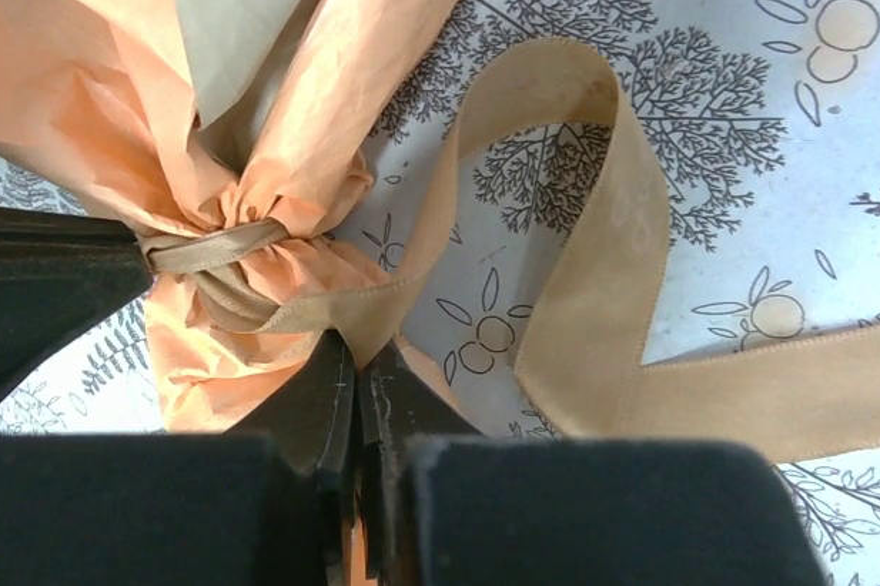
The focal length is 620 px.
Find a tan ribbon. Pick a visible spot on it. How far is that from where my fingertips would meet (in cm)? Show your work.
Where the fingertips would meet: at (360, 332), depth ≈ 14.9 cm
Tan ribbon: at (826, 395), depth ≈ 12.7 cm
Ahead = object depth − fingertip depth = 12.7 − 14.9 = -2.2 cm
Right of the fingertips ≈ 9.7 cm
Down from the fingertips ≈ 1.1 cm
Straight-line distance = √(ahead² + right² + down²) = √((-2.2)² + 9.7² + 1.1²) = 10.0 cm
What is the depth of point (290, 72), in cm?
11.8
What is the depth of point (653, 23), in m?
0.131
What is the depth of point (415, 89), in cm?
15.0
